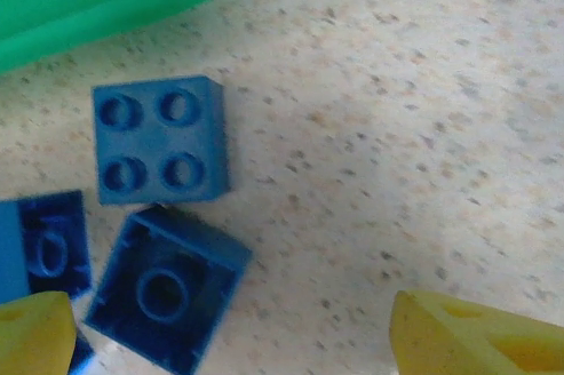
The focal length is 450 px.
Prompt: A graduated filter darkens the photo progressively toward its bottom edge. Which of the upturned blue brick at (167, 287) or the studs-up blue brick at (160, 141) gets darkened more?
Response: the upturned blue brick

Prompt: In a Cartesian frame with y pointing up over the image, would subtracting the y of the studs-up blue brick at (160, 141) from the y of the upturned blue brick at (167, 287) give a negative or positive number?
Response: negative

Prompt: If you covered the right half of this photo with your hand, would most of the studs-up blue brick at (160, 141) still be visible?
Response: yes

